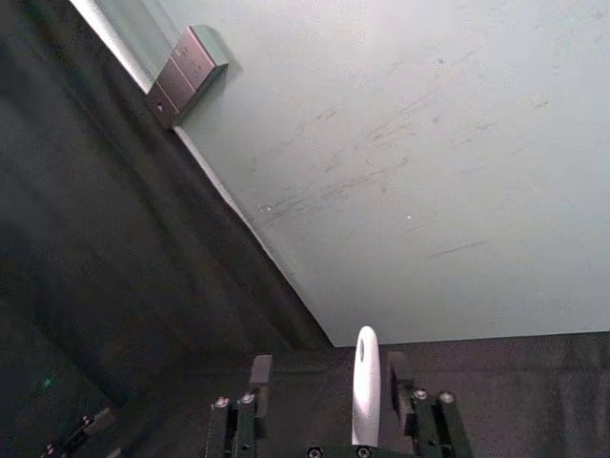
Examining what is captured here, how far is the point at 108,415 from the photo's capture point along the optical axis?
46.3 cm

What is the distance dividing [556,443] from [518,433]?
0.082 ft

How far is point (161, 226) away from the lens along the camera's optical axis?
0.919m

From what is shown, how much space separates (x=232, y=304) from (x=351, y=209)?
0.421 meters

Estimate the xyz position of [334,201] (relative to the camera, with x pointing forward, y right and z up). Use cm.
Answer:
(78.9, 6.2, 5.9)

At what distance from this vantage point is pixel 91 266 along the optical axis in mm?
852

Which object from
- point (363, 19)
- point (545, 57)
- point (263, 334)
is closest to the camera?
point (545, 57)

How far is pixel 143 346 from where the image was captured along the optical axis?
2.944 ft

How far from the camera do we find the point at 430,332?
834 mm

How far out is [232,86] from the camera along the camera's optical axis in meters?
0.775

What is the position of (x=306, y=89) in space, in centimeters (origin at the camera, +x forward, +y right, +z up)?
(68.6, 0.4, 25.8)

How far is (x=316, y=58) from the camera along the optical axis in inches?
25.35

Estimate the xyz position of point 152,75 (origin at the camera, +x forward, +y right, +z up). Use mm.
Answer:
(872, -357, 360)

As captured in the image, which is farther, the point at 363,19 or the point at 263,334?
the point at 263,334

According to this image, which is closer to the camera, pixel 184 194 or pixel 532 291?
pixel 532 291

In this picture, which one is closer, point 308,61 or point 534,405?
point 534,405

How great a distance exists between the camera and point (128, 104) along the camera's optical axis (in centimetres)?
89.0

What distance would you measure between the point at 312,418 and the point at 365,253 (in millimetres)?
440

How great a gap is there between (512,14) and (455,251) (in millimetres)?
384

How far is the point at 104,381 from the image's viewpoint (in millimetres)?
844

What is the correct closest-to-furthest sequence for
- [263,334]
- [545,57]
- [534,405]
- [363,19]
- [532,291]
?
[534,405] → [545,57] → [363,19] → [532,291] → [263,334]

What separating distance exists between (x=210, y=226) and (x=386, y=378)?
651 mm

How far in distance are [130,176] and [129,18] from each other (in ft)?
1.152
